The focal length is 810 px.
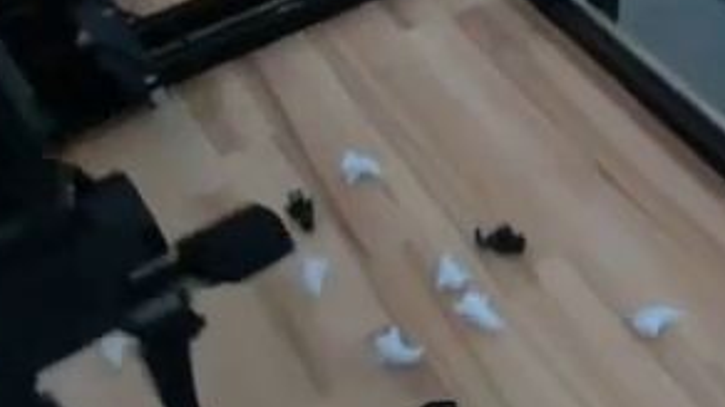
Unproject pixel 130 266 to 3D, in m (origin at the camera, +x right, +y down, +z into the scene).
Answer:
(-0.080, 0.023, 0.305)

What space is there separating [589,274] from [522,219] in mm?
66

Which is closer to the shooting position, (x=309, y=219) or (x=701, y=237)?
(x=701, y=237)

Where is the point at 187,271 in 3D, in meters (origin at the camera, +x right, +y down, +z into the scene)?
(-0.069, 0.029, 0.349)

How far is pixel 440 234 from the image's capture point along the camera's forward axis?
0.56m

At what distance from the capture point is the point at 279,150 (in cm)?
64.7

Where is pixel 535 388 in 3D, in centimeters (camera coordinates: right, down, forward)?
(10.3, 11.1, 47.0)

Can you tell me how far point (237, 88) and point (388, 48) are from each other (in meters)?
0.13

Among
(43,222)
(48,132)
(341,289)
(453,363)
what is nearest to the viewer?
(43,222)

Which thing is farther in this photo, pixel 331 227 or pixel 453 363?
pixel 331 227

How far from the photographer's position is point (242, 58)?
72.9 cm

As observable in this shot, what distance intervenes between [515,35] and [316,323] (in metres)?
0.31

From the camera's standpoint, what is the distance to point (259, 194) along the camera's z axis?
0.62 meters

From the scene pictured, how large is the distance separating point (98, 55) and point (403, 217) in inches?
11.07

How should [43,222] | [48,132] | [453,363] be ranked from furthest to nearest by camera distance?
[48,132], [453,363], [43,222]

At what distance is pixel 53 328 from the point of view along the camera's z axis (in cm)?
31.7

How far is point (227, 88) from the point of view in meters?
0.71

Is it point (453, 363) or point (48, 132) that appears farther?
point (48, 132)

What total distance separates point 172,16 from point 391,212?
0.969ft

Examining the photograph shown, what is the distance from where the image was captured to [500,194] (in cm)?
57.7

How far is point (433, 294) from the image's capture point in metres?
0.53

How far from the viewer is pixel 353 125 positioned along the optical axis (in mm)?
651

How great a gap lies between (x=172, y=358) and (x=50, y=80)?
0.40m
